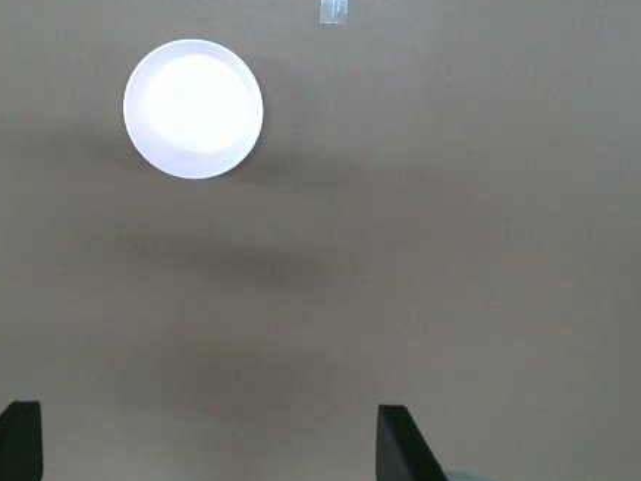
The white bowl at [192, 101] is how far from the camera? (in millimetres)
516 mm
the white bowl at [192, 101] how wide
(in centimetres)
12.3 cm
